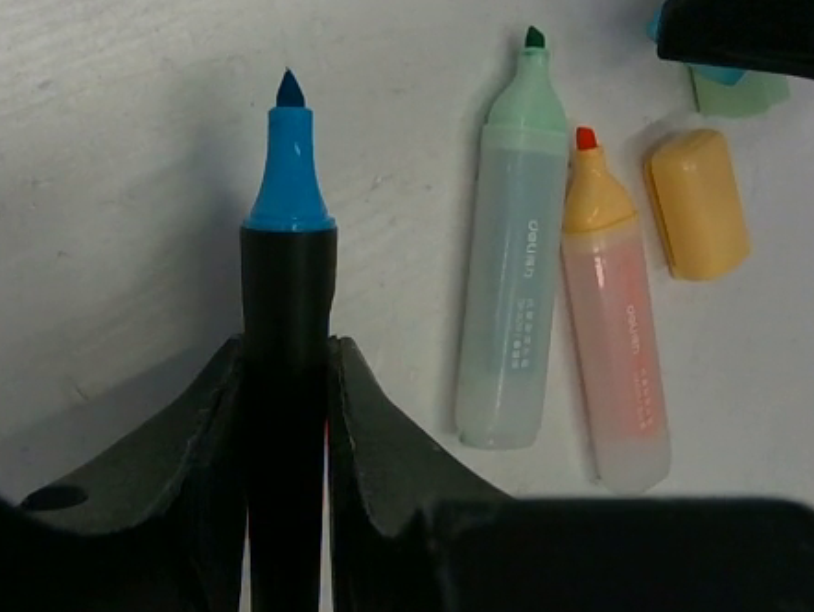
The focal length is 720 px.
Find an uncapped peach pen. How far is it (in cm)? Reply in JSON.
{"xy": [616, 338], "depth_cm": 19.1}
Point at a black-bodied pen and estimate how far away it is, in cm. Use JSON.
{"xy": [288, 413], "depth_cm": 12.3}
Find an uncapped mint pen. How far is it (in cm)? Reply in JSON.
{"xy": [514, 275], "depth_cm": 17.1}
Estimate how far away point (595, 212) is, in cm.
18.6
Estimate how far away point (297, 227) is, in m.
0.116
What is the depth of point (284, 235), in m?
0.115
